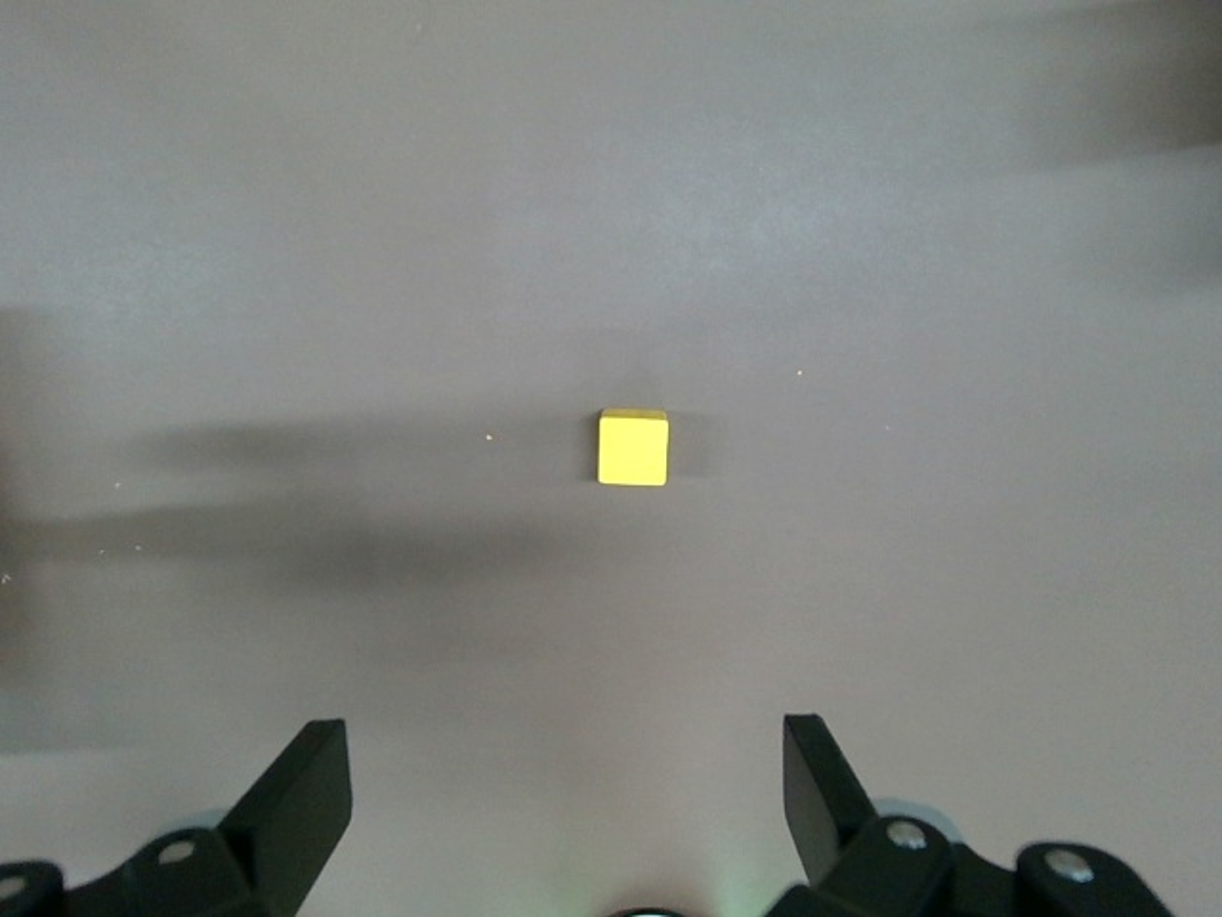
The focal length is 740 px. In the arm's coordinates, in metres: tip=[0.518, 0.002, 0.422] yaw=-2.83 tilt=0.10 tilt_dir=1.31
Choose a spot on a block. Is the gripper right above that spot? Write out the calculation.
Block: pixel (631, 449)
Spot straight below the gripper: (623, 440)
Gap right in the image ≈ 0.005 m
Gap up in the image ≈ -0.007 m
Image right, in the arm's axes = (cos(yaw), sin(yaw)) = (cos(-2.83), sin(-2.83)) = (-0.952, -0.307)
Image up, in the arm's axes = (-sin(yaw), cos(yaw)) = (0.307, -0.952)
Move = gap right × image right + gap up × image up = 0.005 × (-0.952, -0.307) + (-0.007) × (0.307, -0.952) = (-0.007, 0.005) m
Target = tip + move = (0.518, 0.002) + (-0.007, 0.005) = (0.511, 0.007) m
Distance to move = √((-0.007)² + 0.005²) = 0.009 m
Lined up (within 0.02 m)? 0.009 < 0.02, so yes
